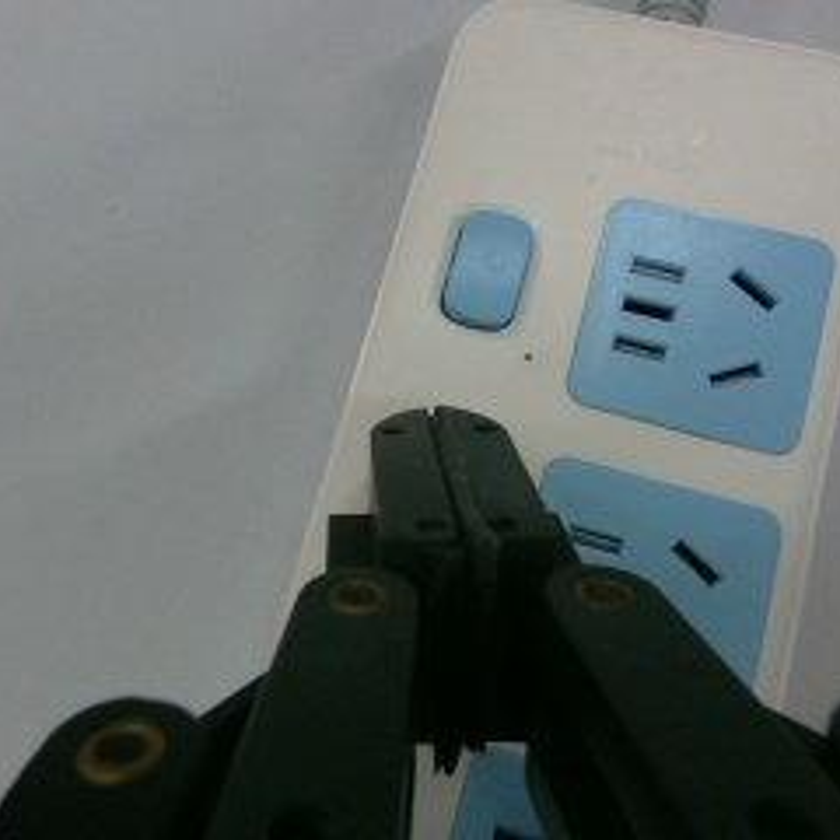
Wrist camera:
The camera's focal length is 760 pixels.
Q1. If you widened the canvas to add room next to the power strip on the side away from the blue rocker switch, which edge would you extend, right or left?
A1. right

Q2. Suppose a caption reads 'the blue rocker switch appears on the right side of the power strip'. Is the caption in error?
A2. yes

